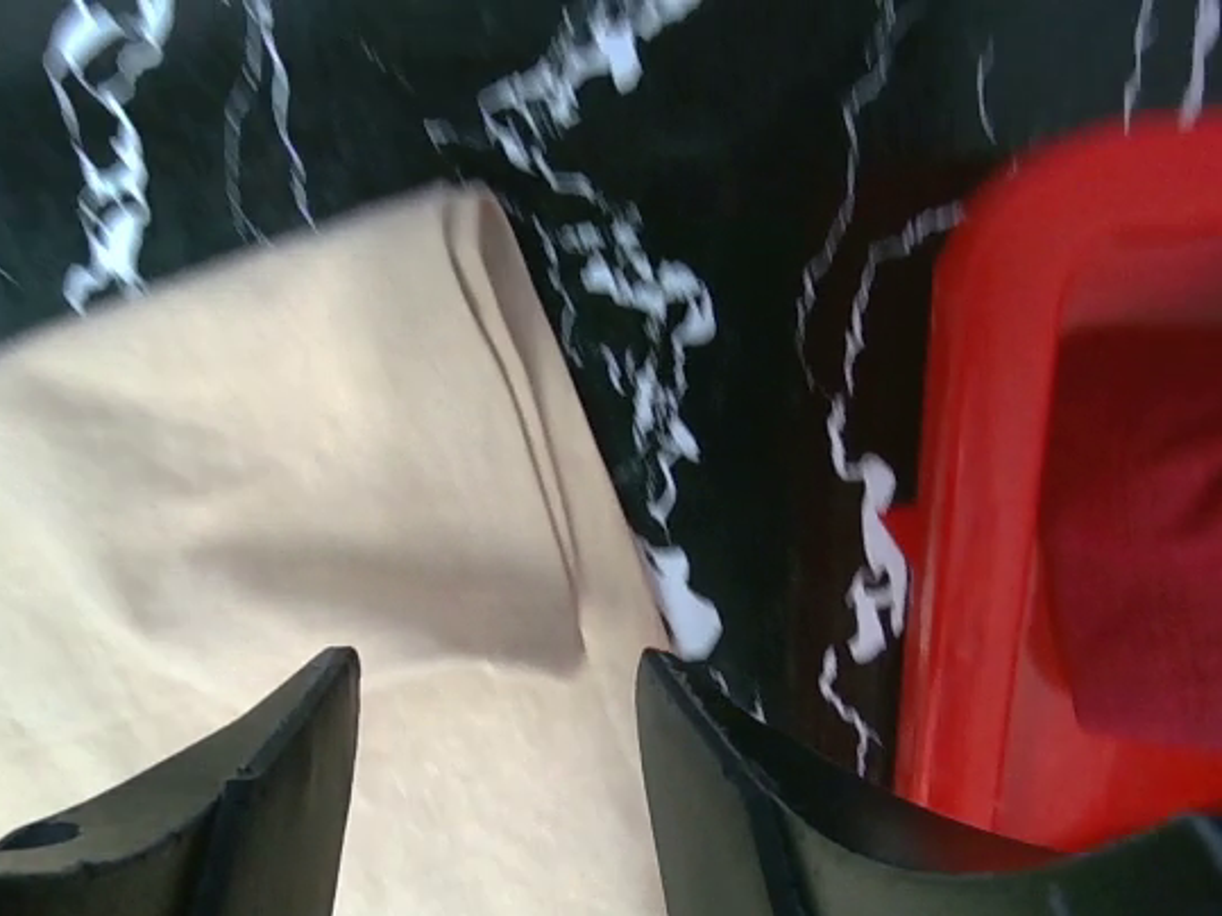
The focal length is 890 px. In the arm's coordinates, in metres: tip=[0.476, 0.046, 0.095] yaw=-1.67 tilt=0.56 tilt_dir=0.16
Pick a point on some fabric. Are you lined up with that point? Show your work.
Fabric: at (1134, 463)
Spot straight below the gripper: (551, 523)
Error right in the image: about 0.123 m
Error up in the image: about 0.023 m
Image right, in the arm's axes = (cos(yaw), sin(yaw)) = (cos(-1.67), sin(-1.67)) = (-0.099, -0.995)
Image up, in the arm's axes = (-sin(yaw), cos(yaw)) = (0.995, -0.099)
Move = error right * image right + error up * image up = 0.123 * (-0.099, -0.995) + 0.023 * (0.995, -0.099) = (0.011, -0.125) m
Target = tip + move = (0.476, 0.046) + (0.011, -0.125) = (0.487, -0.079) m
Length of the move = sqrt(0.011^2 + (-0.125)^2) = 0.125 m
Lined up (within 0.02 m)? 0.125 >= 0.02, so no
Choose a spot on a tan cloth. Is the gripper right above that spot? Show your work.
Tan cloth: at (323, 443)
Spot straight below the gripper: (551, 523)
Error right in the image: about -0.059 m
Error up in the image: about 0.019 m
Image right, in the arm's axes = (cos(yaw), sin(yaw)) = (cos(-1.67), sin(-1.67)) = (-0.099, -0.995)
Image up, in the arm's axes = (-sin(yaw), cos(yaw)) = (0.995, -0.099)
Move = error right * image right + error up * image up = -0.059 * (-0.099, -0.995) + 0.019 * (0.995, -0.099) = (0.025, 0.057) m
Target = tip + move = (0.476, 0.046) + (0.025, 0.057) = (0.501, 0.103) m
Length of the move = sqrt(0.025^2 + 0.057^2) = 0.062 m
Lined up (within 0.02 m)? 0.062 >= 0.02, so no
